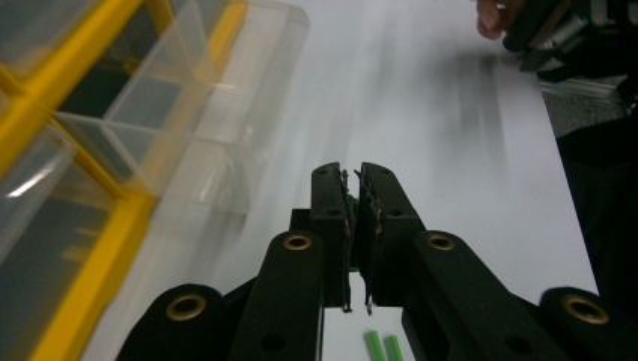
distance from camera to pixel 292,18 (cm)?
20.5 centimeters from the camera.

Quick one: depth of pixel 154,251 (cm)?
It's 22.8 centimeters away.

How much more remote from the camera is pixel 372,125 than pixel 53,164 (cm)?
Approximately 15.1 centimeters.

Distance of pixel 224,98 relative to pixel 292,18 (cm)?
12.5 centimeters

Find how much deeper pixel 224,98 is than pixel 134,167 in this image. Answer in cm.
11.7 centimeters farther.

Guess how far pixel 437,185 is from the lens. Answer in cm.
26.9 centimeters or so.

